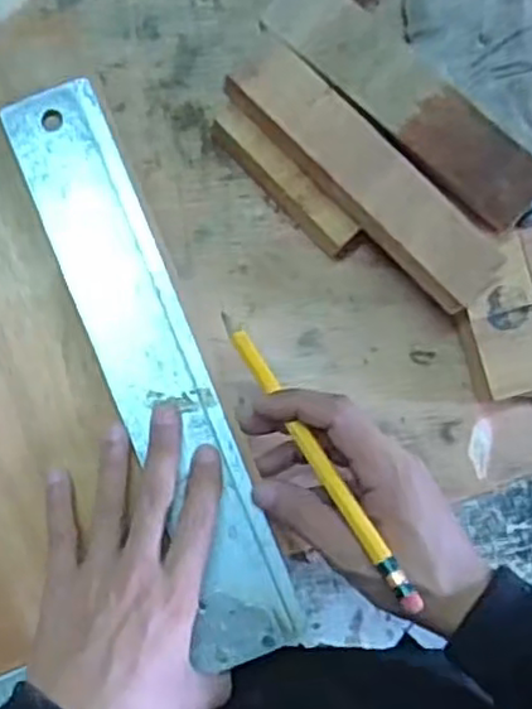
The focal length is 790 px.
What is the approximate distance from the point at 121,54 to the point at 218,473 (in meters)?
0.253

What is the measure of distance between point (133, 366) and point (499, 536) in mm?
238

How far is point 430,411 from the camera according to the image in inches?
18.62

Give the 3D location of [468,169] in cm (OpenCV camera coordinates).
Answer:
(10.6, -9.6, 44.6)

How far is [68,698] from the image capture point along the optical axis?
0.313 metres

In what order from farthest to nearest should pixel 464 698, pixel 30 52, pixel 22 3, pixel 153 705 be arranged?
pixel 22 3
pixel 30 52
pixel 464 698
pixel 153 705

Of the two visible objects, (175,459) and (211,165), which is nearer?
(175,459)

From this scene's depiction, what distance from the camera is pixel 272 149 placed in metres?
0.454

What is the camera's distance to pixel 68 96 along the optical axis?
1.365ft

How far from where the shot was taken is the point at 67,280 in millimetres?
406

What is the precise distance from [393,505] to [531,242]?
187mm

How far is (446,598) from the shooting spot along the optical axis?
0.371 m

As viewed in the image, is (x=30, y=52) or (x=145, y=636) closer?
(x=145, y=636)

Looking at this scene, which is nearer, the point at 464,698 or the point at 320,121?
the point at 464,698

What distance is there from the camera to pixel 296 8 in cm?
44.0

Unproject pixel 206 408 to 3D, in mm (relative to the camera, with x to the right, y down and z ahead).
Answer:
(-31, 28, 406)

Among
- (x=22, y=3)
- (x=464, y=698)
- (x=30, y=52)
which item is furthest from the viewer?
(x=22, y=3)

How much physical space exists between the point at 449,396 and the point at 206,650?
20.3cm

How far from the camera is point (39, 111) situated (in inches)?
16.27

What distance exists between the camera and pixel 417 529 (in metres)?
0.371

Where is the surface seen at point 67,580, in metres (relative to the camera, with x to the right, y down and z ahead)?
(-0.093, 0.106, 0.359)

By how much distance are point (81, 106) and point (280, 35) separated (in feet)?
0.371

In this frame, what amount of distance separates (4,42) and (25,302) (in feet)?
0.451
